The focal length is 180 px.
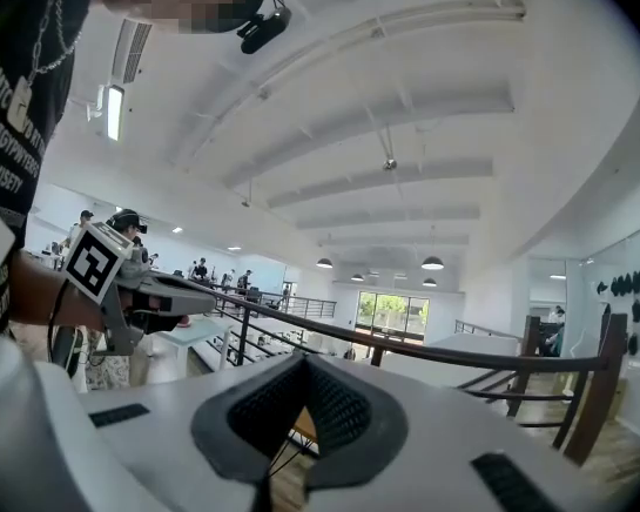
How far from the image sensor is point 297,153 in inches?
111.56

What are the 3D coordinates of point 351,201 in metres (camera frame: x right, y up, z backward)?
(0.829, 1.420, -4.516)

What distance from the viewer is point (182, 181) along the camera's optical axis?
135.52 inches

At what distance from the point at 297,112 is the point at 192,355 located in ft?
12.569

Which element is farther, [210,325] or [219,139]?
[219,139]

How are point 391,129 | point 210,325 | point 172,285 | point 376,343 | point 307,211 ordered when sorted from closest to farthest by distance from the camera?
point 172,285 < point 376,343 < point 210,325 < point 391,129 < point 307,211

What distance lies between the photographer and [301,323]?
52.93 inches

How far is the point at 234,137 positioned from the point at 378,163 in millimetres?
2657

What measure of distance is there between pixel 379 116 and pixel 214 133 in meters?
2.418

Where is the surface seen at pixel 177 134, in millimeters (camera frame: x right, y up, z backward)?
(-2417, 2154, -2218)

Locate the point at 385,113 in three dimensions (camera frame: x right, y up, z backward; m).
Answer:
(0.914, 1.944, -2.011)

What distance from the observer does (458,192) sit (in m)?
3.204

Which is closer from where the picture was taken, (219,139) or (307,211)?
(219,139)

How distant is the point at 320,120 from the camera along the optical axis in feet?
7.534

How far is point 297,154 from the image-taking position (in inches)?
111.68

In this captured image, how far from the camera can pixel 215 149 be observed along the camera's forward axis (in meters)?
2.851

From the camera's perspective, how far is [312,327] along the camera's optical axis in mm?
1281

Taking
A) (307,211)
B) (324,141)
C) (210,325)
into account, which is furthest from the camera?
(307,211)

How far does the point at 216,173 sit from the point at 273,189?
1479 millimetres

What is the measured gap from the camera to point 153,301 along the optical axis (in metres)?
0.153

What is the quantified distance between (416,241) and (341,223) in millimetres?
2479

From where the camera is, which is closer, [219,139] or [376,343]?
[376,343]

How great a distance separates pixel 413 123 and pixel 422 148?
718mm
